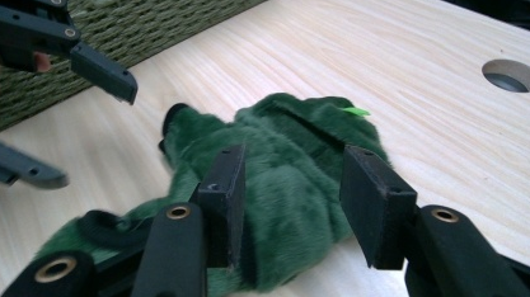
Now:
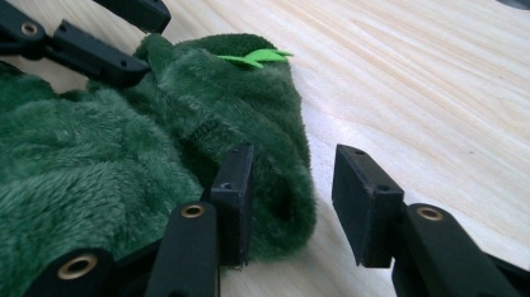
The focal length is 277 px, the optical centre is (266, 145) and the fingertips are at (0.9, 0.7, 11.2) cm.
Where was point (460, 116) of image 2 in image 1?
[476, 155]
